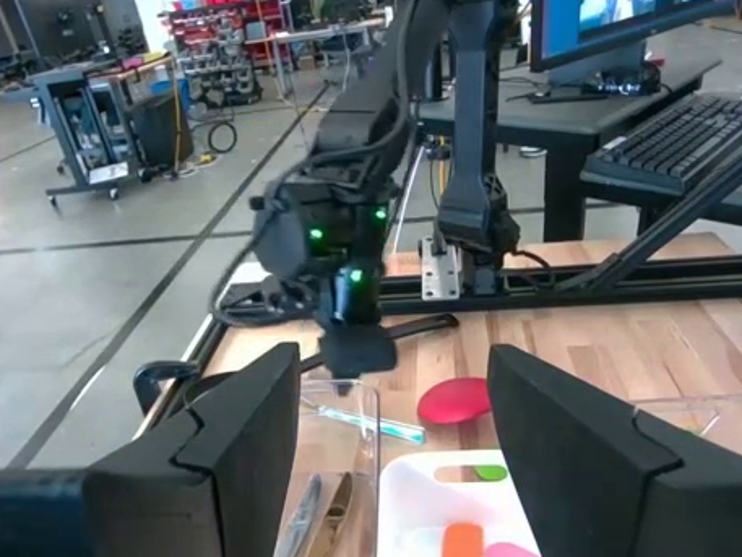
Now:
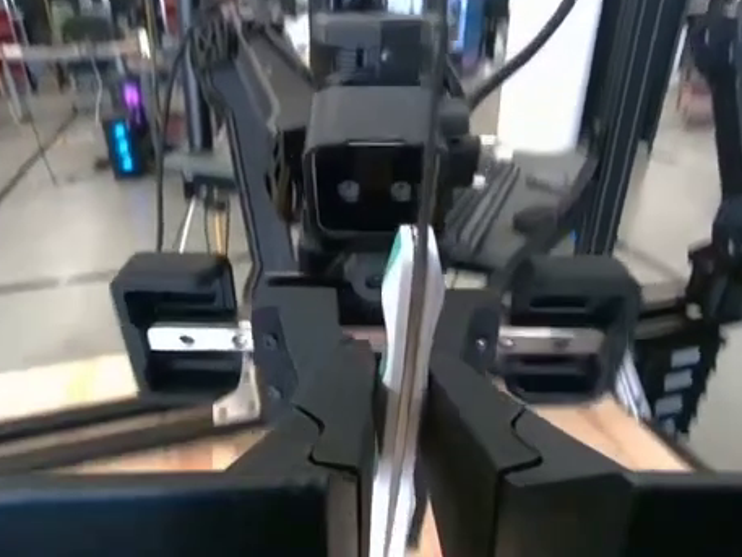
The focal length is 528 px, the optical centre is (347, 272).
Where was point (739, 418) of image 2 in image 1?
out of view
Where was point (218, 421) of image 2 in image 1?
[425, 298]
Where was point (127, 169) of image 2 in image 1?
hidden
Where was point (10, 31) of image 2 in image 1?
[280, 19]
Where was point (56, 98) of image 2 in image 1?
[311, 73]
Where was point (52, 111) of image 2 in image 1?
[309, 84]
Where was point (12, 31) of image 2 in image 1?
[282, 18]
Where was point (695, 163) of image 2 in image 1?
out of view
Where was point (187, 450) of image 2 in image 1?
[401, 317]
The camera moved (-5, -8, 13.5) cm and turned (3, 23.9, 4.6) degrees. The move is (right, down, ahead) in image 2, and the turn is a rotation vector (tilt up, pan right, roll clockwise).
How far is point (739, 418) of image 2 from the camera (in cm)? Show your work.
Match in image 1: out of view, so can't triangulate
Estimated depth ≈ 172.6 cm
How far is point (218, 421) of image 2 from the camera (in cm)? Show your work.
Match in image 1: (425, 298)
Lens distortion: small
Without the rotation = (425, 298) rotated by (-3, -23.9, -4.6) degrees = (204, 330)
Disparity in y = 330 − 421 = -91 px
Pixels from centre = 330 − 272 = 58 px
Depth = (focal length × move down − pixels from centre × move ahead) / disparity = (528 × (-8) − 58 × 13.5) / (-91) = (-4224 − 783) / (-91) = -5007 / (-91) = 55.0 cm
